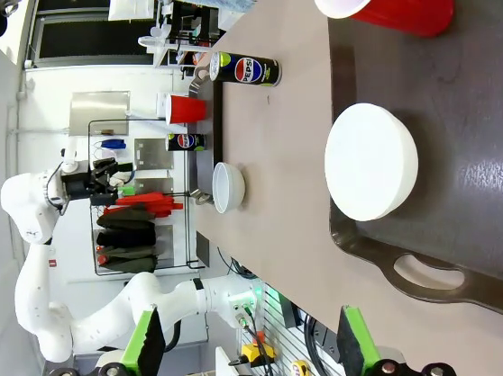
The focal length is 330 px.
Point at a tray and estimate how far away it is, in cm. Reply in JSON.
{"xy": [455, 85], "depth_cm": 23.0}
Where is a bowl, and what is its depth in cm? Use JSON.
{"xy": [227, 179], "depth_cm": 71.4}
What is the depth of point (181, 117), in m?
0.922
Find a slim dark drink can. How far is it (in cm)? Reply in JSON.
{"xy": [232, 67], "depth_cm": 48.6}
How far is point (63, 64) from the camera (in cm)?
349.1
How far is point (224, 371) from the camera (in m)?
1.237
